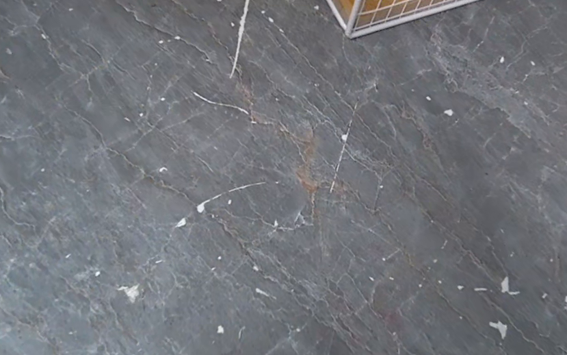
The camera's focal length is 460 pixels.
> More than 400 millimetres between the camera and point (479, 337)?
Nope.
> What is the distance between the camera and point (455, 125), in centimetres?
It's roughly 29.5 centimetres from the lens.
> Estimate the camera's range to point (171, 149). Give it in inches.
The depth is 10.4 inches.
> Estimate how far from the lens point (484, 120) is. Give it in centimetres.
The camera is 29.9 centimetres from point (484, 120).
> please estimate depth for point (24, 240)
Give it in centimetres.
Its depth is about 23.6 centimetres.
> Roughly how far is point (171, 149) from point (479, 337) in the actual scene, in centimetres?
That's roughly 19.6 centimetres.
